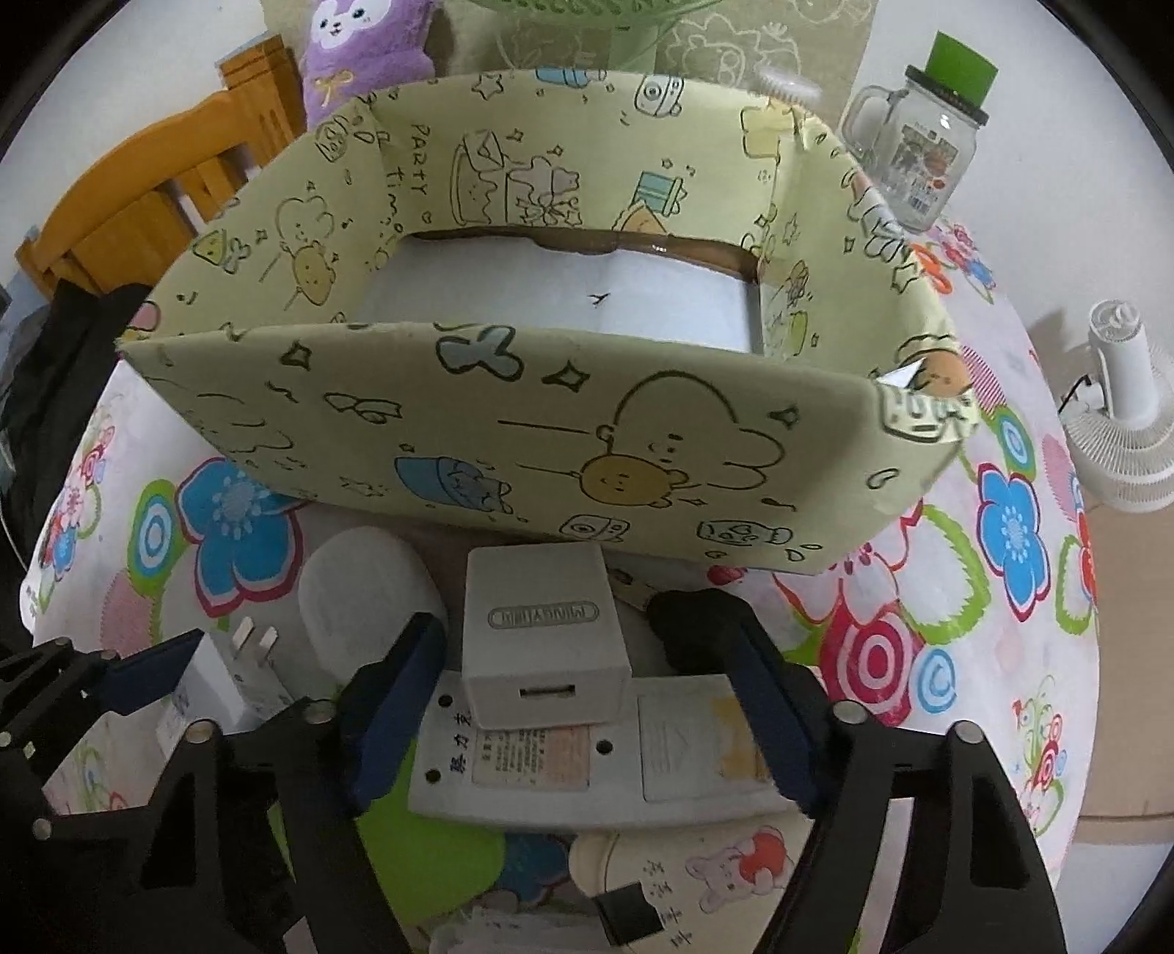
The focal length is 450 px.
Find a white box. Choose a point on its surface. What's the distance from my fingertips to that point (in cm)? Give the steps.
Where the fingertips would meet: at (587, 626), depth ≈ 12.9 cm
White box: at (544, 660), depth ≈ 9.9 cm
Forward = object depth − fingertip depth = 9.9 − 12.9 = -3.0 cm
Right of the fingertips ≈ -1.0 cm
Down from the fingertips ≈ 0.0 cm
Distance = √(forward² + right² + down²) = √((-3.0)² + (-1.0)² + 0.0²) = 3.2 cm
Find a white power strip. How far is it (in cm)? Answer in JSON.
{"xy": [679, 756], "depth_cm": 10.3}
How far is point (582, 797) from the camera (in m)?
0.10
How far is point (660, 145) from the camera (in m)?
0.14
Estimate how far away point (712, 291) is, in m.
0.18
